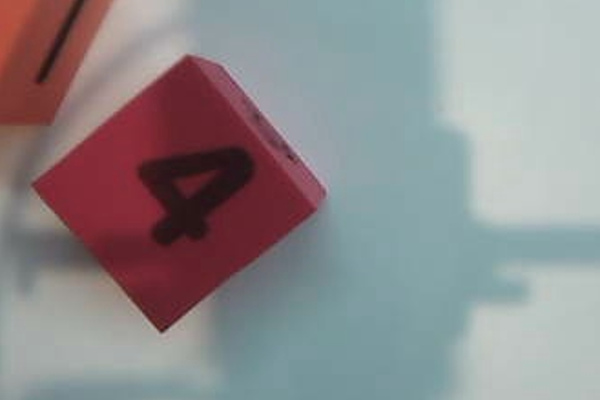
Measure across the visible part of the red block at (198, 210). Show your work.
Physical size ≈ 4.8 cm
Edges: (116, 114), (245, 265)
Size in the image = √((245 - 116)² + (265 - 114)²) = 199 px
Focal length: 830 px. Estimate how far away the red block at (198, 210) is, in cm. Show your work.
Distance = focal length · physical size / size in the image = 830 · 4.8 / 199 = 20.0 cm
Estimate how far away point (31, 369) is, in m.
0.260
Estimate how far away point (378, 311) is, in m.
0.261
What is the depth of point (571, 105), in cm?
25.5
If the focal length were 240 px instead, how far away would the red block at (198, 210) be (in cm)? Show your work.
Distance = focal length · physical size / size in the image = 240 · 4.8 / 199 = 5.8 cm
